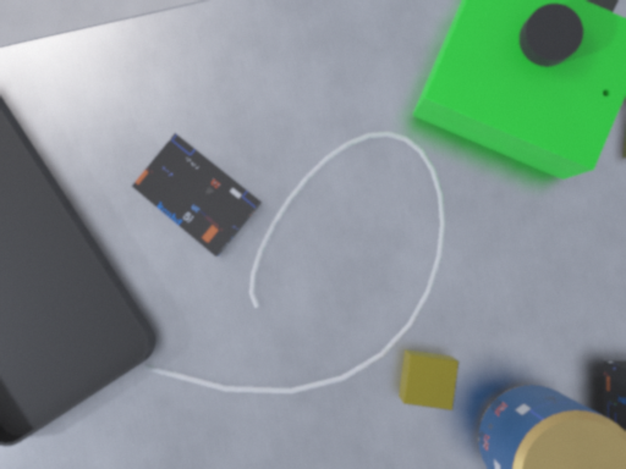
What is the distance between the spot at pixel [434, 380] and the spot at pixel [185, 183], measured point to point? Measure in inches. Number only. 8.4
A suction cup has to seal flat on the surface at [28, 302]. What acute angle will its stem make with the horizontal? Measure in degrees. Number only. 90
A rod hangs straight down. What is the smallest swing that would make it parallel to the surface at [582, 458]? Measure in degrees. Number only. 90
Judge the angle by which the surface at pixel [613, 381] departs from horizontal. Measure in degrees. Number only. 90
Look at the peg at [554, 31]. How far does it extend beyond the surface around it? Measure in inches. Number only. 0.7
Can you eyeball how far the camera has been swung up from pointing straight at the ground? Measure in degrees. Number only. 2
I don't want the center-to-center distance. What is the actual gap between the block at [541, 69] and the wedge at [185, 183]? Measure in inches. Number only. 4.8
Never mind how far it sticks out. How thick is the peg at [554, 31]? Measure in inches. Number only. 1.4
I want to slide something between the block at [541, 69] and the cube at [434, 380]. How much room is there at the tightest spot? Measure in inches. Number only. 5.6
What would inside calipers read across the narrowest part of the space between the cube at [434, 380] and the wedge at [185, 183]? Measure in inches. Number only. 5.6
